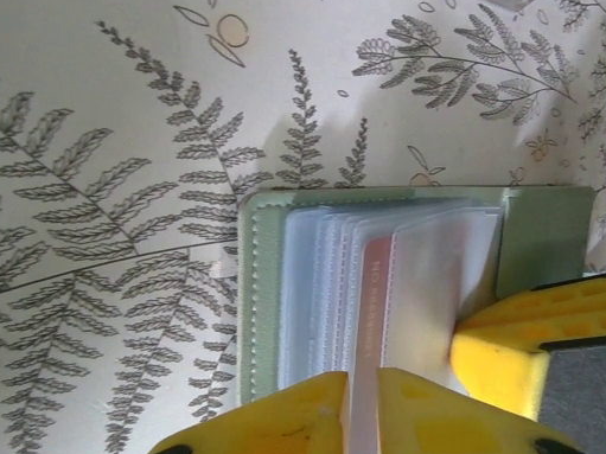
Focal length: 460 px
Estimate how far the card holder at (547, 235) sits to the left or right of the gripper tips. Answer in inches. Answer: Estimate: 3.0 inches right.
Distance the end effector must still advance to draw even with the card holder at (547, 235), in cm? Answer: 9.9 centimeters or so.
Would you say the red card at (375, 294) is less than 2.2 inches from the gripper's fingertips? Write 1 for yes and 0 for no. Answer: 1
